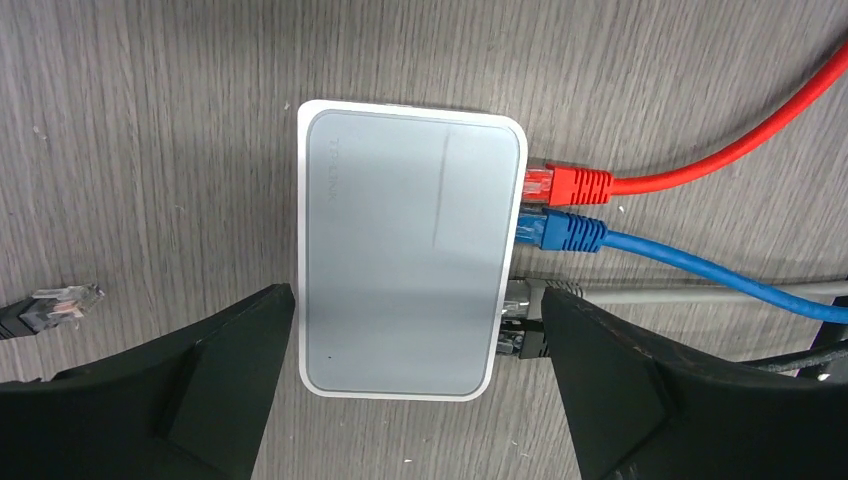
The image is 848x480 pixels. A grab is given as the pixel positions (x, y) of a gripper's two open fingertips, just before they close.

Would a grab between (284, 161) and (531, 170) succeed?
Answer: Yes

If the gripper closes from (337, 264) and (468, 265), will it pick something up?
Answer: No

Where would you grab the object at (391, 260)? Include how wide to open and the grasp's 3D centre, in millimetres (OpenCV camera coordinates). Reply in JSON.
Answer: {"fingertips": [[282, 262], [519, 267]], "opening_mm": 88, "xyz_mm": [-7, 9, 160]}

